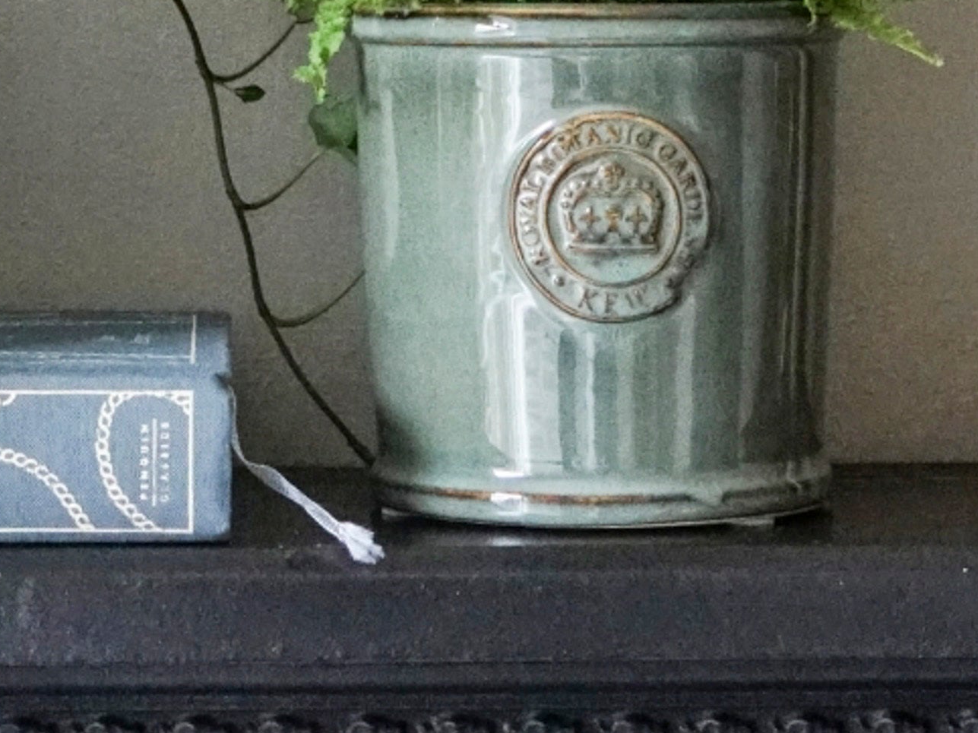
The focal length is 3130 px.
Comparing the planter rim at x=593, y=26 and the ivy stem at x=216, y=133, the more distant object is the ivy stem.
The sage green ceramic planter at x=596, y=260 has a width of 0.174 meters.
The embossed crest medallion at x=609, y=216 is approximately 0.070 meters in width.
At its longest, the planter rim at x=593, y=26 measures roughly 0.161 meters.
